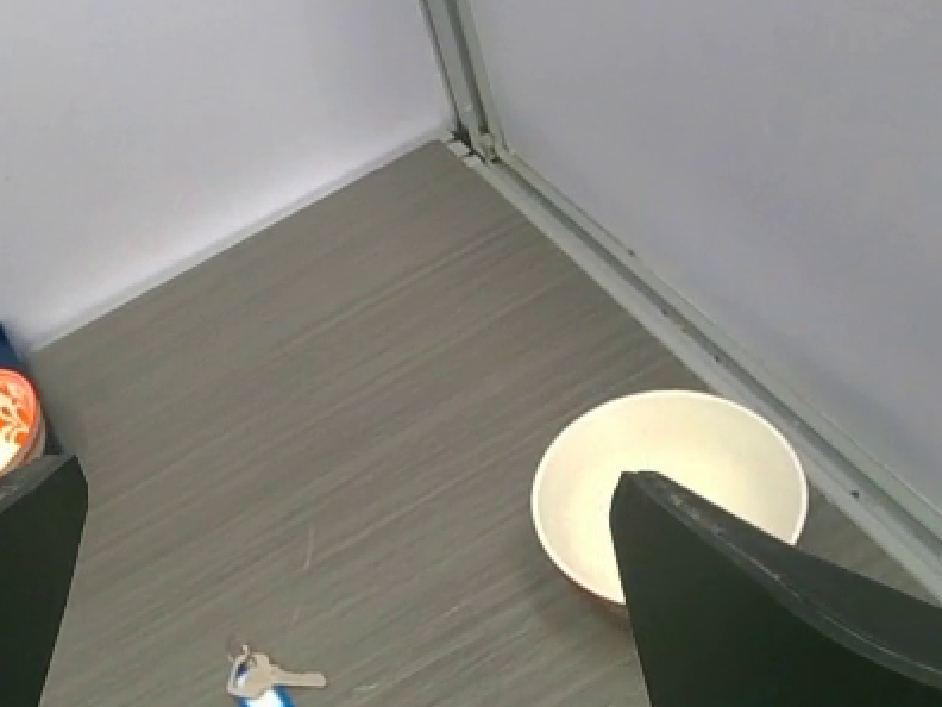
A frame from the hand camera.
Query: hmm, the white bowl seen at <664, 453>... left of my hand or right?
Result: Right
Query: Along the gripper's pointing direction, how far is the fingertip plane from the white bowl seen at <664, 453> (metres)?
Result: Around 0.176 metres
